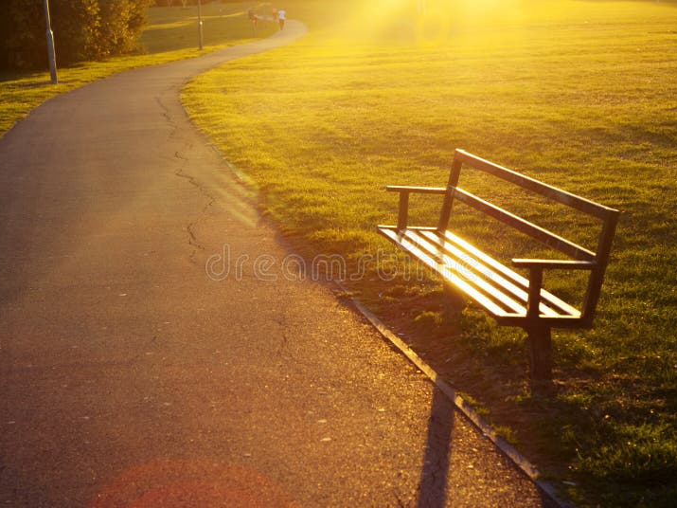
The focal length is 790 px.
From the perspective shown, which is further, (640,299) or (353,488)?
(640,299)

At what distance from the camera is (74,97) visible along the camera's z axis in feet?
73.7

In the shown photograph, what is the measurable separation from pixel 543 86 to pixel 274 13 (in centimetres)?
6067

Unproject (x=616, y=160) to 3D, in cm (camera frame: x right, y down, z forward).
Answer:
(420, -141, 1191)

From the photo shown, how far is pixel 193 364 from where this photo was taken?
17.1 ft

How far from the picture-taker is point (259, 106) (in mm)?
20026

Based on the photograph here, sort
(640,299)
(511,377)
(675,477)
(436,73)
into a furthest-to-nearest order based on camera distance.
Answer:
(436,73) → (640,299) → (511,377) → (675,477)

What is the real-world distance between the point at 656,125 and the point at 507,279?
10.7 m

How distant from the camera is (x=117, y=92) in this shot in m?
23.4

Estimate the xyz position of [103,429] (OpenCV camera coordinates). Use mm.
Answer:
(-1283, 960, 4352)

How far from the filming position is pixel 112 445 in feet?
13.7

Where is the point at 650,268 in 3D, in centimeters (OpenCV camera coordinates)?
(267, 13, 677)

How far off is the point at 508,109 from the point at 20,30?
2232cm

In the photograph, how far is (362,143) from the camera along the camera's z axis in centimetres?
1423

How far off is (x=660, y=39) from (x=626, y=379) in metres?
37.3

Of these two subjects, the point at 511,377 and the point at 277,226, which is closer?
the point at 511,377

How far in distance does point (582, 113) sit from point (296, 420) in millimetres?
14134

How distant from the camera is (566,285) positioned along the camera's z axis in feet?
21.1

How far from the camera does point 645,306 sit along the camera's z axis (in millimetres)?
5897

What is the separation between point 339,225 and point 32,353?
153 inches

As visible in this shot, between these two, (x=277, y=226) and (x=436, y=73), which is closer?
(x=277, y=226)

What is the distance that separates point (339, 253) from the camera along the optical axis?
7.65 m

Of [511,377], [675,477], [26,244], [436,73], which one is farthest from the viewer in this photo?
[436,73]
